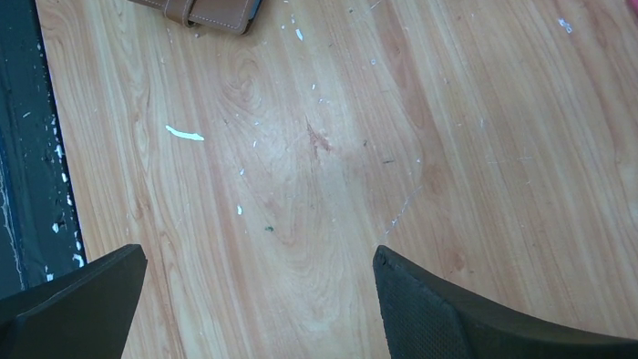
How far ahead, along the approach direction, is the card holder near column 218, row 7 from the gripper fingers, in cm? Return JSON. -> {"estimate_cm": 19.4}
What's the horizontal offset of the card holder from the tool tip in this view, in cm? Return JSON. Use signs: + is left. -> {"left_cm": 3.0}
